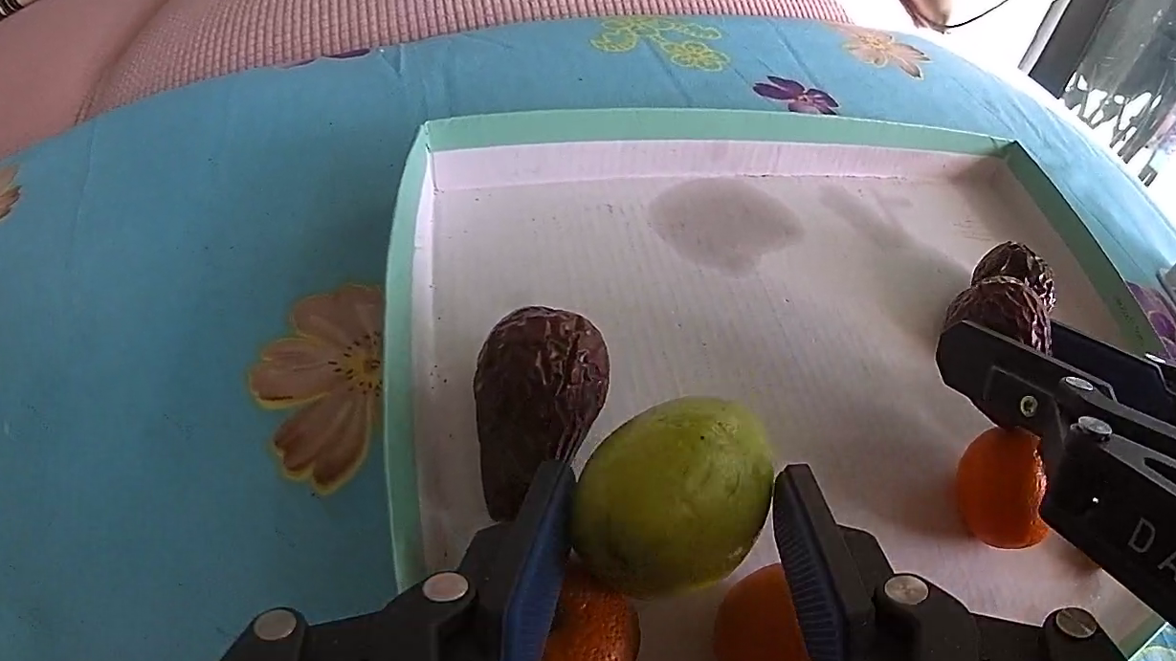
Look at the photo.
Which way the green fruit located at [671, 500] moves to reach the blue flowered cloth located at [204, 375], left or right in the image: left.
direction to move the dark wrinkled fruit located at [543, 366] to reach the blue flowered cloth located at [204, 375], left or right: left
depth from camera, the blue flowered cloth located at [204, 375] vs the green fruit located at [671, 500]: farther
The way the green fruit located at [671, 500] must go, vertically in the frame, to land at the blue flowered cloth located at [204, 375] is up.
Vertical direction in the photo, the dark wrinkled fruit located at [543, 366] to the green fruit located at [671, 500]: down.
